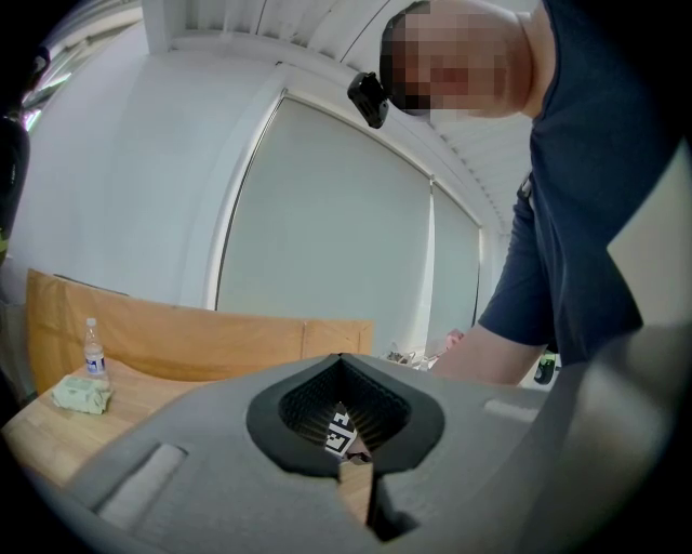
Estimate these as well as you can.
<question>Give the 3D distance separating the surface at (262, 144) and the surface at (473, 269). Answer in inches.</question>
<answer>roughly 123.5 inches</answer>
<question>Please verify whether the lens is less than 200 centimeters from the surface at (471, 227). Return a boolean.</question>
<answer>false</answer>
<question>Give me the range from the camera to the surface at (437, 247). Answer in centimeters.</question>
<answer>roughly 172.2 centimeters</answer>
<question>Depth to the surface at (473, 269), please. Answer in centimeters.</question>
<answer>roughly 232.1 centimeters</answer>
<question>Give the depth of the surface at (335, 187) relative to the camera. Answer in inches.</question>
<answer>roughly 43.0 inches</answer>
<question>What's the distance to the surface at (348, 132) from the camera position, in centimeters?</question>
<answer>roughly 115.3 centimeters</answer>
